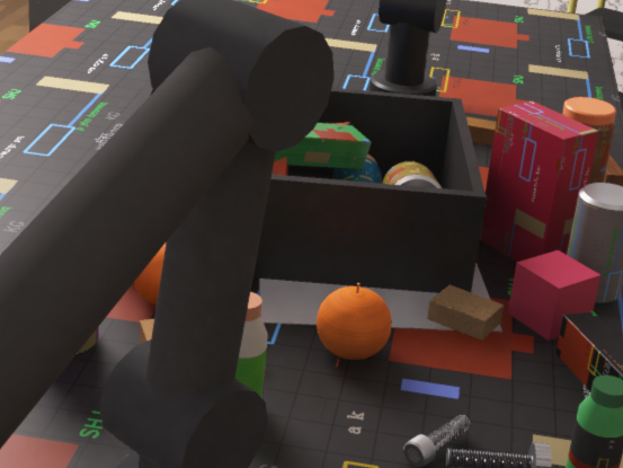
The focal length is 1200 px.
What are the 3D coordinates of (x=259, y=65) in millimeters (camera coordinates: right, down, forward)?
(-33, -107, 765)

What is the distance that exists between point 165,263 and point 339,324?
0.324 m

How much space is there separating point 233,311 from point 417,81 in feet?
3.364

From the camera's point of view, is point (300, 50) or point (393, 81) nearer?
point (300, 50)

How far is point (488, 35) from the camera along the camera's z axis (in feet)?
7.261

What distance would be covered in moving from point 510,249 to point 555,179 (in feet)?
0.390

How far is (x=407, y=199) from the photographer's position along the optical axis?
4.162 feet

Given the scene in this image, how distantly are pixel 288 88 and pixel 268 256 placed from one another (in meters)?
0.524

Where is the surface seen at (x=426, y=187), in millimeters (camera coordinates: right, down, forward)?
(122, -49, 1275)

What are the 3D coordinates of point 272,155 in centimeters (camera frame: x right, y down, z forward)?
(-2.7, -5.5, 83.4)

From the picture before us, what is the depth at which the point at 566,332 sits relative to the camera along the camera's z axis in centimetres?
120.2

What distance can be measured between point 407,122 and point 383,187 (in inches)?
11.42

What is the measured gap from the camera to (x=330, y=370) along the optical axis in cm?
116.5

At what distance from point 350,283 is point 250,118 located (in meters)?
0.561

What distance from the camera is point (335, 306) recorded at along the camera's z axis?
1157 mm

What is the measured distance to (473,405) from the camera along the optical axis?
44.54 inches

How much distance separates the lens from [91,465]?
100.8 cm

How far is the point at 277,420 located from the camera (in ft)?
3.562

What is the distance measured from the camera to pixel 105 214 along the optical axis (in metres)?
0.667
